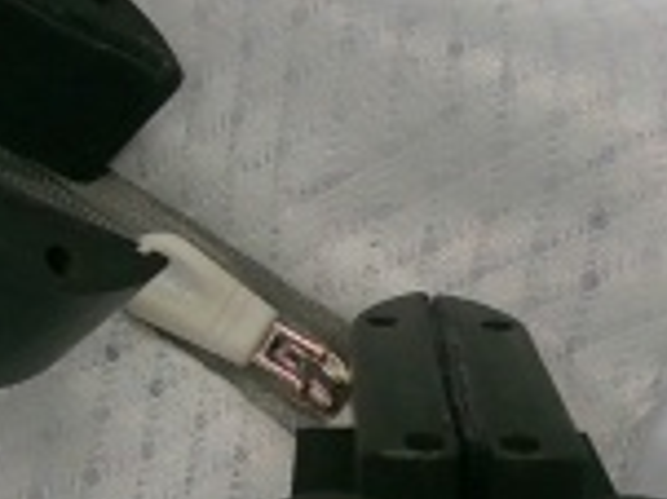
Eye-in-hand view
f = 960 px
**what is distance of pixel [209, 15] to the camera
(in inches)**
The camera sees pixel [209, 15] at a depth of 5.3 in.

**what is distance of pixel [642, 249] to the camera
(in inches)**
The camera sees pixel [642, 249] at a depth of 4.6 in.

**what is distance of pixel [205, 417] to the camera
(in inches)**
The camera sees pixel [205, 417] at a depth of 4.1 in.

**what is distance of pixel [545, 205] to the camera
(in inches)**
The camera sees pixel [545, 205] at a depth of 4.7 in.

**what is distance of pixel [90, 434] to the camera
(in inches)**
The camera sees pixel [90, 434] at a depth of 4.4 in.

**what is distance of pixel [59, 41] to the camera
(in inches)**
The camera sees pixel [59, 41] at a depth of 4.4 in.

